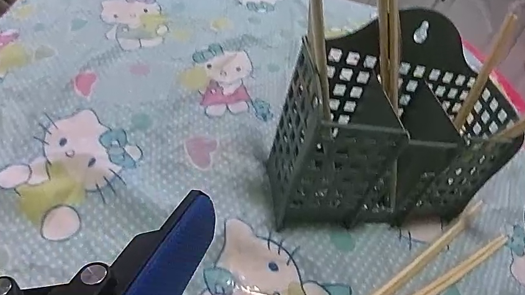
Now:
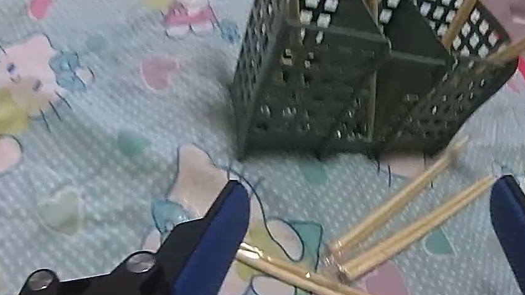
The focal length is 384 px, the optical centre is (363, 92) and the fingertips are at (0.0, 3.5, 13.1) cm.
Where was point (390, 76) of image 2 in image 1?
[409, 159]
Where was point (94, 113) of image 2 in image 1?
[146, 188]
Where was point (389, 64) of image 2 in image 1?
[408, 150]
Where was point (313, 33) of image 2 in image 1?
[344, 131]
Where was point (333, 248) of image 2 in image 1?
out of view
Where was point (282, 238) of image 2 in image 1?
out of view
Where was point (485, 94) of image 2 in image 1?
[496, 166]
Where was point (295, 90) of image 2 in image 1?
[327, 174]
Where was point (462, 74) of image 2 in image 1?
[473, 151]
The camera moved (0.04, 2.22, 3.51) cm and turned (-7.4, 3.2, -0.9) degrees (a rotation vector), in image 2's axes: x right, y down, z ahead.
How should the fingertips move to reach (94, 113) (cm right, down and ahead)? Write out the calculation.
Same point in image 1: (146, 188)
Lens distortion: too large to triangulate
Estimated depth ≈ 19.1 cm
Right of the camera ≈ -16.4 cm
Down from the camera ≈ 1.2 cm
From the fingertips = (right, down, depth) - fingertips = (-16.4, 1.2, 19.1) - (0.0, 3.5, 13.1) = (-16.4, -2.3, 6.0) cm
Between the fingers? no
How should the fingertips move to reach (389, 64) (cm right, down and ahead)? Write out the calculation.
Same point in image 1: (408, 150)
Lens distortion: small
Without the rotation = (408, 150) rotated by (7.4, -3.2, 0.9) degrees = (385, 100)
Shift in y = 100 - 64 = 36 px
Pixels from centre = 100 - 92 = 8 px
Depth = (focal length · move down - pixels from centre · move ahead) / shift = (384 · 2.22 - 8 · 3.51) / 36 = (852.48 - 28.08) / 36 = 824.4 / 36 = 22.9 cm
Right of the camera = (x - centre x) · depth / focal length = (389 - 363) · 22.9 / 384 = 1.6 cm
Down from the camera = (y - centre y) · depth / focal length = (64 - 92) · 22.9 / 384 = -1.7 cm
From the fingertips = (right, down, depth) - fingertips = (1.6, -1.7, 22.9) - (0.0, 3.5, 13.1) = (1.6, -5.2, 9.8) cm
Between the fingers? no
